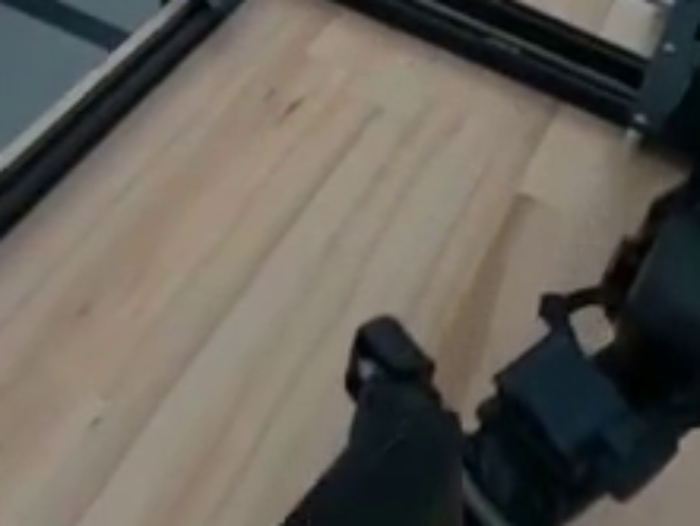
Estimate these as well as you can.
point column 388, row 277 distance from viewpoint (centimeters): 64.4
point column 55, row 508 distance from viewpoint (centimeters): 51.5
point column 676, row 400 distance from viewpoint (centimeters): 42.2
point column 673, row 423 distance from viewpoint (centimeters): 42.9
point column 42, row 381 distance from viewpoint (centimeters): 56.1
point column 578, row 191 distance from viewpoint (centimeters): 72.7
